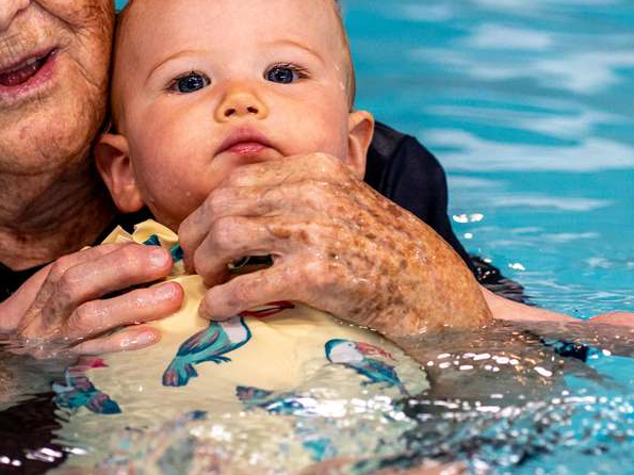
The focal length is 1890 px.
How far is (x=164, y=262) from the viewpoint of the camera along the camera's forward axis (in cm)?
297

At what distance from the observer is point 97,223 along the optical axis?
3.62m

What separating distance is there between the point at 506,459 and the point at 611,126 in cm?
252

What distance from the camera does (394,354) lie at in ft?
9.67

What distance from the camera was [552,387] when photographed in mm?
2999

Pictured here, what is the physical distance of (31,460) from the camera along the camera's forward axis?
9.18ft

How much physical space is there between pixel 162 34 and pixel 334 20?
12.2 inches

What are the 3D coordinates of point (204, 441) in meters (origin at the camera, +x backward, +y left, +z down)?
(-2.68, 0.16, 0.29)

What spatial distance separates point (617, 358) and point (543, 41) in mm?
2910

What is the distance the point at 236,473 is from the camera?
8.53 feet

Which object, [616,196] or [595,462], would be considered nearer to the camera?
[595,462]

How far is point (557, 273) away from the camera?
4070 millimetres

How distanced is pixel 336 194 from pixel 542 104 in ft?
8.33

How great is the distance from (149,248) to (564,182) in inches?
78.8

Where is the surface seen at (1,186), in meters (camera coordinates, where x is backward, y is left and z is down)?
(-3.38, 0.57, -0.09)

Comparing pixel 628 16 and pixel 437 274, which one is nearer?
pixel 437 274

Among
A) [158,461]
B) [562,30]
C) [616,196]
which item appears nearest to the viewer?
[158,461]

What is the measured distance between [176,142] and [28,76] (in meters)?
0.34

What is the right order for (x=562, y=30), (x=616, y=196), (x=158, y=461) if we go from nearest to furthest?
(x=158, y=461) → (x=616, y=196) → (x=562, y=30)

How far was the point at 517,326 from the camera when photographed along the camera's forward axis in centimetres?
320

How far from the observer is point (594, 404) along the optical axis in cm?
300

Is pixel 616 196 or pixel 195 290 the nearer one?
pixel 195 290

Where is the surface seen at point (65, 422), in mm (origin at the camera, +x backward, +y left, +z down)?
(-2893, 385, 284)
